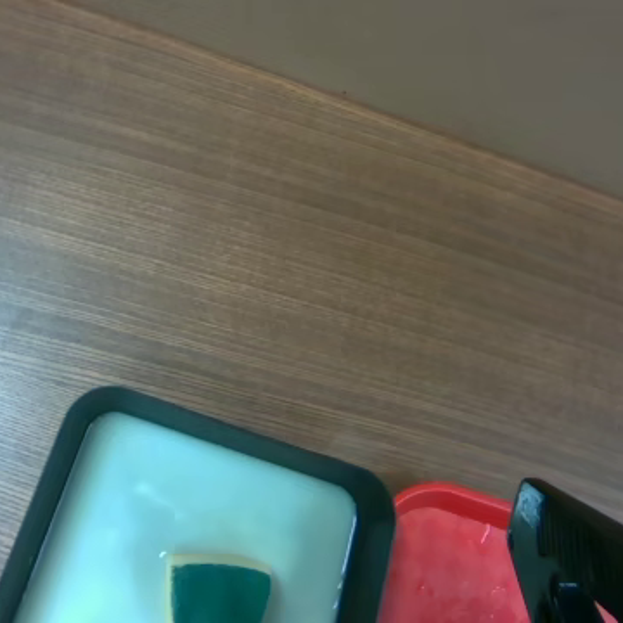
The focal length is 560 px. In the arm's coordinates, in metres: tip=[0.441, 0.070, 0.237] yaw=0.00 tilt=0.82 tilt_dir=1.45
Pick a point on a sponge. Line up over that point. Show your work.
Sponge: at (220, 585)
Where the gripper would land: (176, 516)
Error right in the image ≈ 0.023 m
Error up in the image ≈ -0.033 m
Image right, in the arm's axes = (cos(yaw), sin(yaw)) = (cos(0.00), sin(0.00)) = (1.000, 0.000)
Image up, in the arm's axes = (-sin(yaw), cos(yaw)) = (0.000, 1.000)
Move = error right * image right + error up * image up = 0.023 * (1.000, 0.000) + (-0.033) * (0.000, 1.000) = (0.023, -0.033) m
Target = tip + move = (0.441, 0.070) + (0.023, -0.033) = (0.464, 0.037) m
Distance to move = sqrt(0.023^2 + (-0.033)^2) = 0.040 m
Lined up before the move (within 0.02 m)? 0.040 >= 0.02, so no
